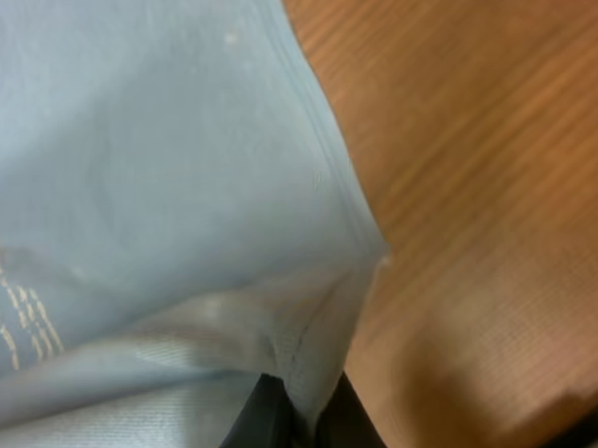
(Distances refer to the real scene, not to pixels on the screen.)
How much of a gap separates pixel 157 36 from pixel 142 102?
0.137 feet

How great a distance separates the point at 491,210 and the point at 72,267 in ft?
0.93

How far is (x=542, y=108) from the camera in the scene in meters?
0.25

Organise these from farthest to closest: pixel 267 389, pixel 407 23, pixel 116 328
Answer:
pixel 116 328, pixel 407 23, pixel 267 389

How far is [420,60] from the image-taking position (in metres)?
0.26

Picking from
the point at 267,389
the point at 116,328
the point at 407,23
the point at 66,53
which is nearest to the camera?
the point at 267,389

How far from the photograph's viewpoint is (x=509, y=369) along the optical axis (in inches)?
11.12

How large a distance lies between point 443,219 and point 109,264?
22.5 centimetres

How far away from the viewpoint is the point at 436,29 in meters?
0.25

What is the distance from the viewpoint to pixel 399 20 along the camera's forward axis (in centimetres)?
25.3

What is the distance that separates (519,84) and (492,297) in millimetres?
133

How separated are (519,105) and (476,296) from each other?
0.397 ft

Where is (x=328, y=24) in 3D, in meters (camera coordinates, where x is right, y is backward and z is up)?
(0.018, -0.257, 0.120)

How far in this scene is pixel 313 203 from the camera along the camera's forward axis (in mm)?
277

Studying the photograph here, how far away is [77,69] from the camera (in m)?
0.28

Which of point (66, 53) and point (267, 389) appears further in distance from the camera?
point (66, 53)

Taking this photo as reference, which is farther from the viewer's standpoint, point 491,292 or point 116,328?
point 116,328

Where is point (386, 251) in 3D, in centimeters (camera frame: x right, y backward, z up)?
(5.6, -27.7, -1.8)

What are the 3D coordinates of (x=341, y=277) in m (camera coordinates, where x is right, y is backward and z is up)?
(0.028, -0.283, -0.035)

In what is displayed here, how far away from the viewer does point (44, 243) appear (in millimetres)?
297

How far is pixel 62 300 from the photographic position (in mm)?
303

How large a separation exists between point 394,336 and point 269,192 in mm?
126

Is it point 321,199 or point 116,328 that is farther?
point 116,328
